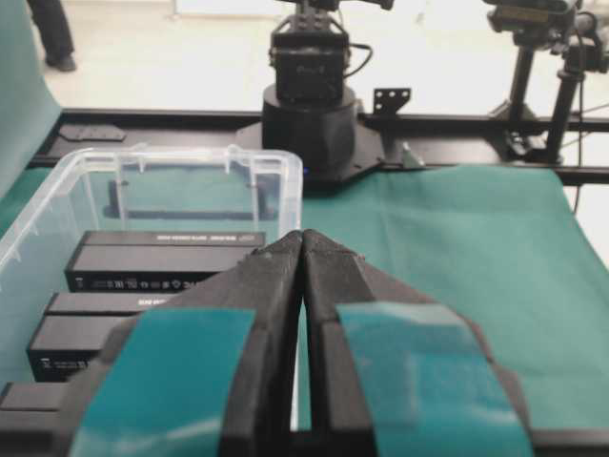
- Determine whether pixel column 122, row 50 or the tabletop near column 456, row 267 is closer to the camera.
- The tabletop near column 456, row 267
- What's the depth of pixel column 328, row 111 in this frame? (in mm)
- About 758 millimeters
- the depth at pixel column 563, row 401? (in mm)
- About 90 millimeters
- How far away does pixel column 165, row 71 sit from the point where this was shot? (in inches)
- About 119.6 inches
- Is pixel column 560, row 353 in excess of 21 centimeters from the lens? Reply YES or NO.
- NO
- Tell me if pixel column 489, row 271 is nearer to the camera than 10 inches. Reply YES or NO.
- YES
